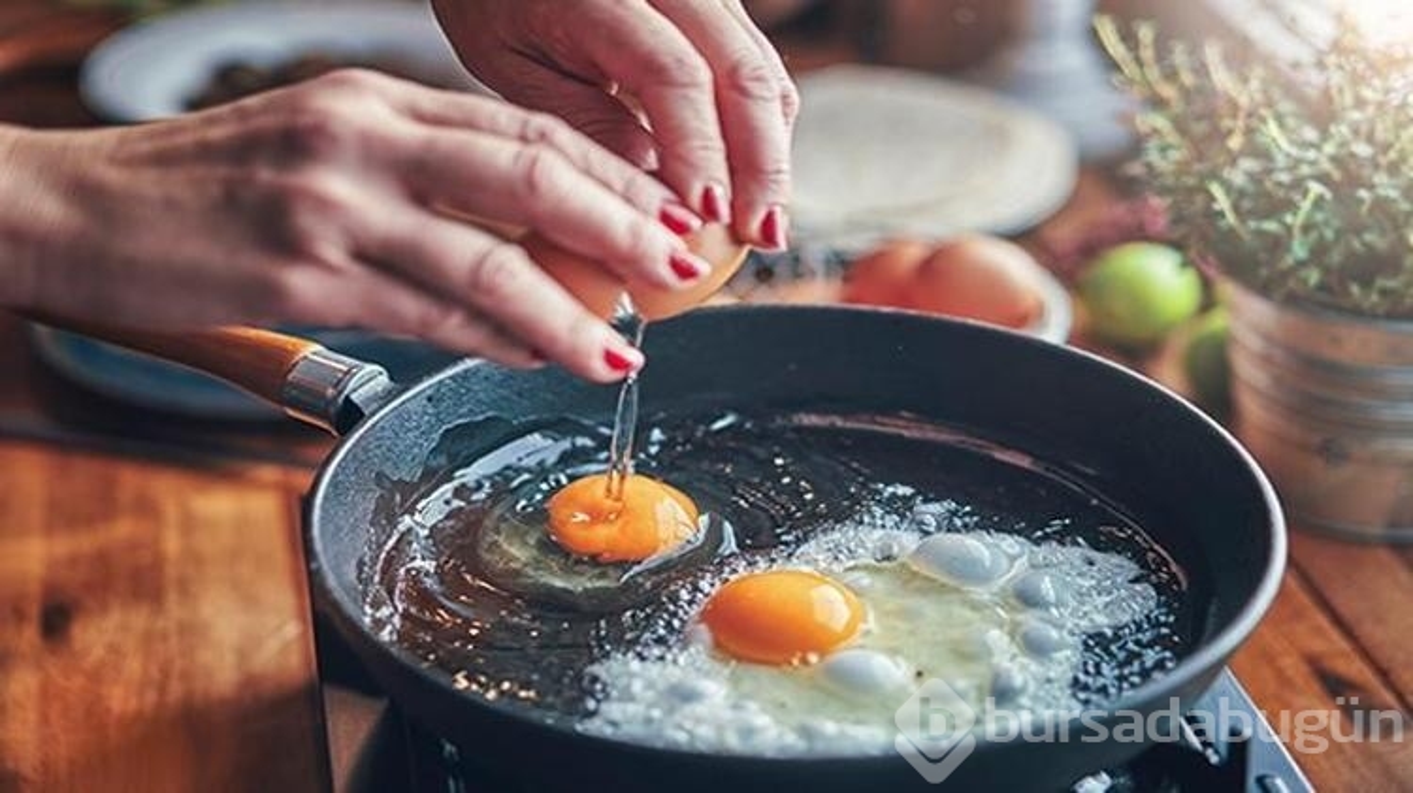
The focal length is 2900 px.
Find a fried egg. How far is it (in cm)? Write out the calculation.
Position in the image: (869, 641)
Edges: (592, 703), (1146, 584)
Apparent span = sqrt((1146 - 592)**2 + (703 - 584)**2) = 567 px
Physical span ~ 16.1 cm
Distance from the camera = focal length * physical span / apparent span = 2900 * 16.1 / 567 = 82.3 cm
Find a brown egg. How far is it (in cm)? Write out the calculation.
Position in the image: (643, 296)
Edges: (547, 272), (739, 268)
Apparent span = sqrt((739 - 547)**2 + (272 - 268)**2) = 192 px
Physical span ~ 5.1 cm
Distance from the camera = focal length * physical span / apparent span = 2900 * 5.1 / 192 = 77.0 cm
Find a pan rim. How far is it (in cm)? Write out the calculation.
Position in the image: (1135, 697)
Edges: (313, 562), (1285, 547)
Apparent span = sqrt((1285 - 313)**2 + (562 - 547)**2) = 972 px
Physical span ~ 25.4 cm
Distance from the camera = focal length * physical span / apparent span = 2900 * 25.4 / 972 = 75.8 cm
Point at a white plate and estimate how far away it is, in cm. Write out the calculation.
Position in the image: (920, 161)
Edges: (795, 149), (1074, 168)
Apparent span = sqrt((1074 - 795)**2 + (168 - 149)**2) = 280 px
Physical span ~ 12.8 cm
Distance from the camera = focal length * physical span / apparent span = 2900 * 12.8 / 280 = 132.6 cm
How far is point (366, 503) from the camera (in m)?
0.872
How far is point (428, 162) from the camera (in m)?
0.723
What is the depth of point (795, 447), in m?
0.936
